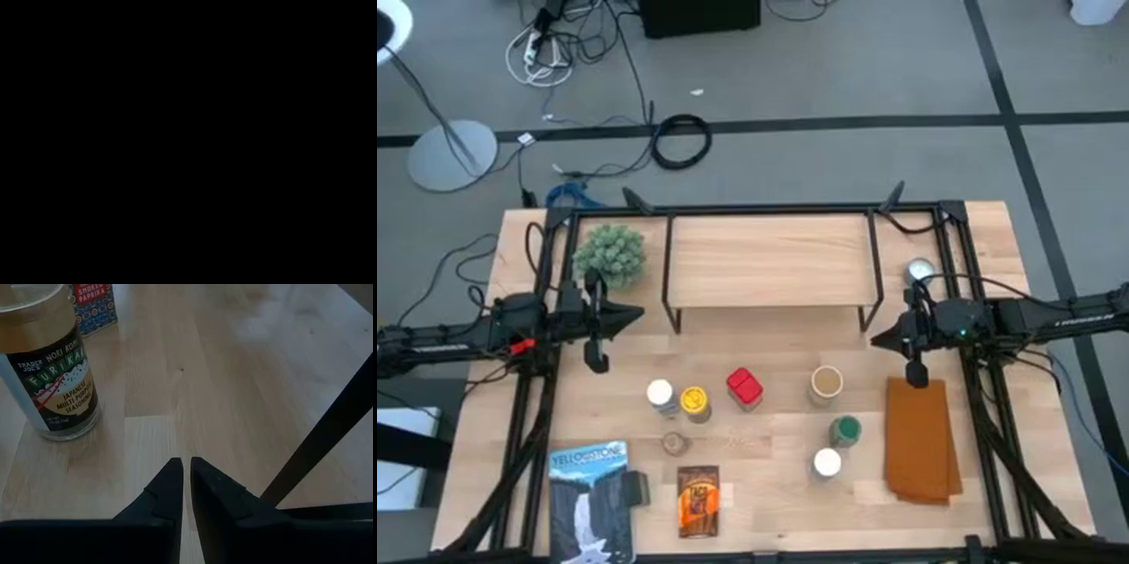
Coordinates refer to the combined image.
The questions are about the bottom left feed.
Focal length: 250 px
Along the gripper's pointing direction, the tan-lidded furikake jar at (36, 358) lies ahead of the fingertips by 0.06 m.
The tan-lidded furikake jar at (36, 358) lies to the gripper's left.
